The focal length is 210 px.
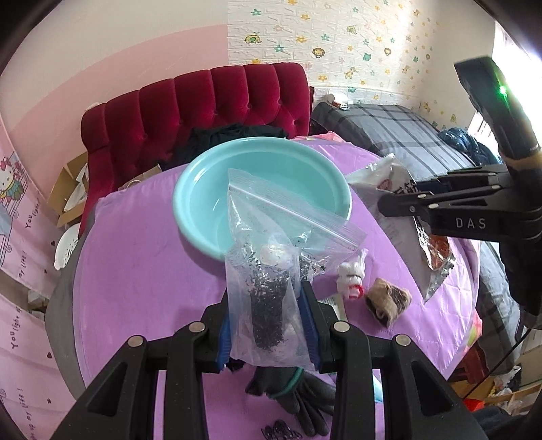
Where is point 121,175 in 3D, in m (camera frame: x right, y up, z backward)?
(-0.727, 0.294, -0.826)

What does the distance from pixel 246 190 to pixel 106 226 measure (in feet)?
1.26

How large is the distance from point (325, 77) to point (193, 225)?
4.564 feet

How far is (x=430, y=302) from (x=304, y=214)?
0.34 m

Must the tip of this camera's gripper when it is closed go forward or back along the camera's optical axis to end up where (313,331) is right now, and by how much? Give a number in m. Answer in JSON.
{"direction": "back", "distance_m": 0.056}

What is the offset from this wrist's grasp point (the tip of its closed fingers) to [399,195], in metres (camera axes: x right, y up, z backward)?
(0.110, 0.067, -0.014)

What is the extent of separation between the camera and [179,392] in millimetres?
42

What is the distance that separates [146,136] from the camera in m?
0.80

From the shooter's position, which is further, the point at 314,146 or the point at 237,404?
the point at 314,146

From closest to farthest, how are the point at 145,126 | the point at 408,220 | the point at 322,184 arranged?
1. the point at 408,220
2. the point at 322,184
3. the point at 145,126

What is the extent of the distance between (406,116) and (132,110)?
195.1 cm

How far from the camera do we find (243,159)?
0.39m

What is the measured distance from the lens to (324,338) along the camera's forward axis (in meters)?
0.07

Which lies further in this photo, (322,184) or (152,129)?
(152,129)

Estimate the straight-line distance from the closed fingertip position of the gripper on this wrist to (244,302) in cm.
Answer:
3.2

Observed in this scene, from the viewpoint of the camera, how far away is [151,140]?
0.82 m

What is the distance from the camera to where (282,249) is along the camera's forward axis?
11.5 cm

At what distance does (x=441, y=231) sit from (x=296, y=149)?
0.32 meters

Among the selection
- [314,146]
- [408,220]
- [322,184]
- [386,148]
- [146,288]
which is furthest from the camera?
[386,148]

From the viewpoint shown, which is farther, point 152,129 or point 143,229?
point 152,129

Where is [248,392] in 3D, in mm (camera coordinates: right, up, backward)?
(-22, -183, -190)

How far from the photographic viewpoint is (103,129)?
663 mm

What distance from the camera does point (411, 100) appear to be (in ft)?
4.52

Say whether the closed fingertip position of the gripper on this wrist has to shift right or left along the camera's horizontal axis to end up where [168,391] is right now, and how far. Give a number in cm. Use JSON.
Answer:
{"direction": "left", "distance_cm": 2.8}

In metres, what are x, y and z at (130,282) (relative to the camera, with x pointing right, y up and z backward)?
(-0.232, -0.083, -0.293)

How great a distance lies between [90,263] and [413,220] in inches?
19.76

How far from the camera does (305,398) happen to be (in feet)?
0.65
